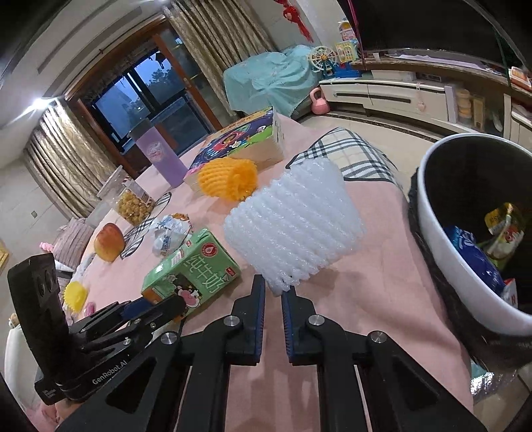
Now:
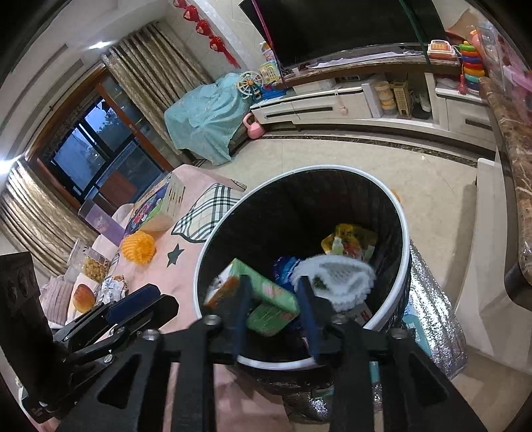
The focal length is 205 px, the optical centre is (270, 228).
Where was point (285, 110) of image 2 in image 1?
[359, 91]
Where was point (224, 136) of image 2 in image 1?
[288, 104]
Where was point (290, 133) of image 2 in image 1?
[358, 116]
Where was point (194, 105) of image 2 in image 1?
[259, 69]
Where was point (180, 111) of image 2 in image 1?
[242, 72]
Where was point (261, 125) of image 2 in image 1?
[327, 102]
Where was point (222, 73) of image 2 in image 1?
[291, 44]
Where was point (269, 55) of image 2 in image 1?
[346, 35]
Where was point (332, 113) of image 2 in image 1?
[408, 106]
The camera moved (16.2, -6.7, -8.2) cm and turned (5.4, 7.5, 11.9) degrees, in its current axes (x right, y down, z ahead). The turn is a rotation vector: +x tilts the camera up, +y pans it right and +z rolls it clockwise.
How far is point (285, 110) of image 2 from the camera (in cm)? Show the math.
Same point in image 1: (359, 91)
Lens distortion: too large to triangulate
Estimated depth ≈ 137.7 cm
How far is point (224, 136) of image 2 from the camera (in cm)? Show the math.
Same point in image 1: (288, 104)
Lens distortion: too large to triangulate
Estimated depth ≈ 170.9 cm
